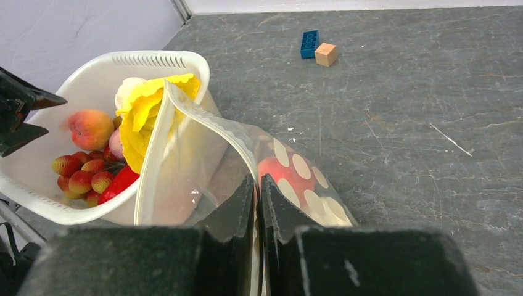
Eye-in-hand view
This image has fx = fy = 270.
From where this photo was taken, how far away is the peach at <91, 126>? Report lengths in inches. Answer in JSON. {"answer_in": 19.1}
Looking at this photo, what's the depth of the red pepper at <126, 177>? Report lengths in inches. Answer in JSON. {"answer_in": 15.7}
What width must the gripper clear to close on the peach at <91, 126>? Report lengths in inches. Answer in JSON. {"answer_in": 3.0}
